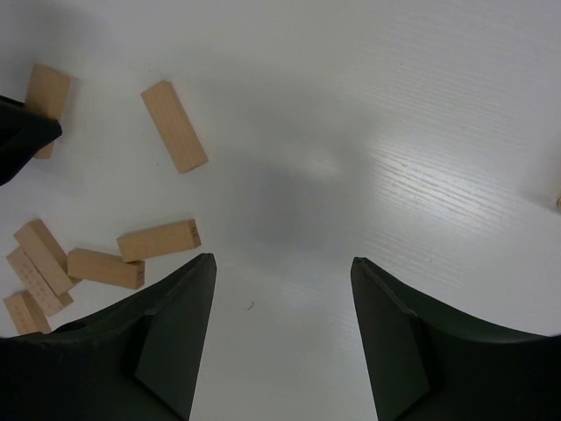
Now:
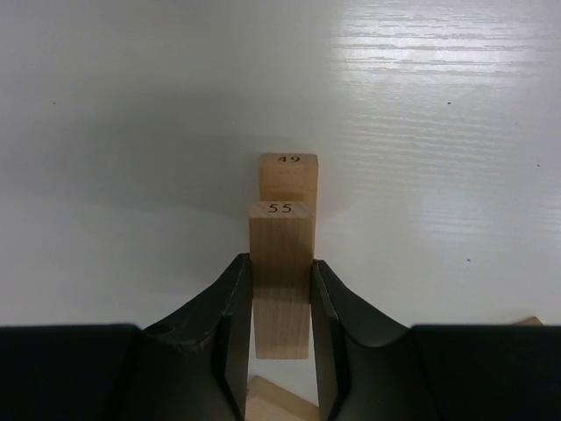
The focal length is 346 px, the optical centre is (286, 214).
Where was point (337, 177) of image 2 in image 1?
[98, 93]
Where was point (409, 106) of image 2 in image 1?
[131, 65]
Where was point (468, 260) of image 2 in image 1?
[156, 162]
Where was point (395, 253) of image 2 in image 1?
[120, 146]
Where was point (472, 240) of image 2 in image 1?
[158, 150]
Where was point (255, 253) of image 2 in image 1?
moved
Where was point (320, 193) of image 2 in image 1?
[89, 99]
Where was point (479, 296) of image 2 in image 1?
[161, 191]
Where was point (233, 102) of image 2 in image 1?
[60, 42]
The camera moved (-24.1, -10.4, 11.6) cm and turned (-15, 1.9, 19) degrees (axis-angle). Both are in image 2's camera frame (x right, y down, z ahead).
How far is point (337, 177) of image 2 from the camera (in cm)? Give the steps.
Same point in image 1: (98, 93)
Lens distortion: small
Without the rotation = (98, 93) rotated by (15, -1.9, -19) degrees = (11, 61)
Shift in x = 11 − 337 = -326 px
Pixels from centre = 11 − 286 = -275 px
Depth = (focal length × move right − pixels from centre × move ahead) ÷ shift = (346 × (-24.1) − (-275) × 11.6) ÷ (-326) = (-8338.6 − (-3190)) ÷ (-326) = -5148.6 ÷ (-326) = 15.8 cm
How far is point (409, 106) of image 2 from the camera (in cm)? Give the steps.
Same point in image 1: (131, 65)
Lens distortion: small
Without the rotation = (131, 65) rotated by (15, -1.9, -19) degrees = (30, 14)
Shift in x = 30 − 409 = -379 px
Pixels from centre = 30 − 286 = -256 px
Depth = (focal length × move right − pixels from centre × move ahead) ÷ shift = (346 × (-24.1) − (-256) × 11.6) ÷ (-379) = (-8338.6 − (-2969.6)) ÷ (-379) = -5369 ÷ (-379) = 14.2 cm
